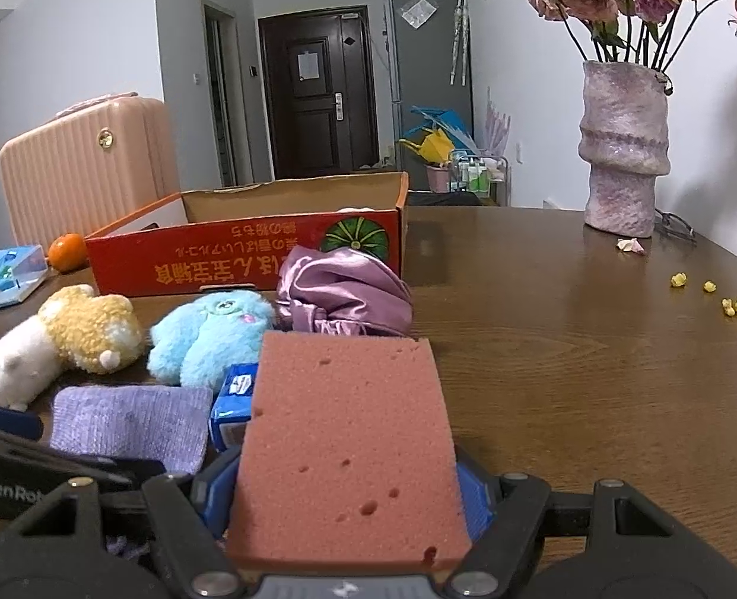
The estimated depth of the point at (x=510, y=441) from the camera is 21cm.
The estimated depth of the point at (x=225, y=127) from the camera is 360cm.
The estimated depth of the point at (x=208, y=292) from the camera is 41cm.
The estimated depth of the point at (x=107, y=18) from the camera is 218cm.
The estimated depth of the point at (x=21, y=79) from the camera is 230cm.
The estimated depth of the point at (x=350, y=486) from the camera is 11cm.
